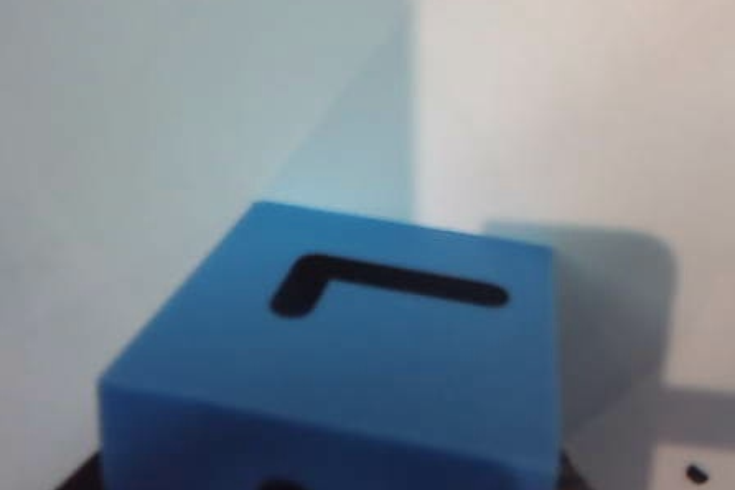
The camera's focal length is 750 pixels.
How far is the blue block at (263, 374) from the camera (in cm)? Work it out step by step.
True span ~ 4.8 cm
Opposite edges: (104, 374), (556, 374)
Apparent span = 556 - 104 = 452 px
Distance = focal length * true span / apparent span = 750 * 4.8 / 452 = 8.0 cm
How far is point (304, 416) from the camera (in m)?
0.073
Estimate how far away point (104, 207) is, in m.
0.130
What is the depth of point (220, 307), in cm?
8.9
